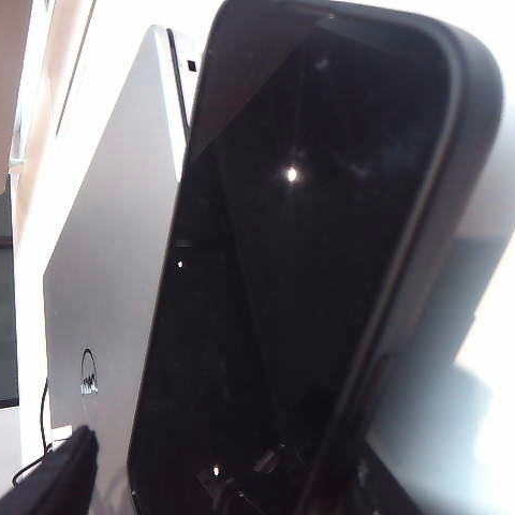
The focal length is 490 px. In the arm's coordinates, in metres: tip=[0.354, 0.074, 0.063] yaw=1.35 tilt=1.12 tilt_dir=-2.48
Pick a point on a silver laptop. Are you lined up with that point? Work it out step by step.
Silver laptop: pixel (102, 276)
Going straight down, the gripper lands at: (358, 422)
Gap right in the picture ≈ -0.166 m
Gap up in the picture ≈ 0.036 m
Picture right, in the arm's axes = (cos(yaw), sin(yaw)) = (cos(1.35), sin(1.35)) = (0.219, 0.976)
Picture up, in the arm's axes = (-sin(yaw), cos(yaw)) = (-0.976, 0.219)
Move = gap right × picture right + gap up × picture up = -0.166 × (0.219, 0.976) + 0.036 × (-0.976, 0.219) = (-0.071, -0.154) m
New position = tip + move = (0.354, 0.074) + (-0.071, -0.154) = (0.283, -0.080) m
Distance to move = √((-0.071)² + (-0.154)²) = 0.170 m
Lined up (within 0.02 m)? 0.170 ≥ 0.02, so no
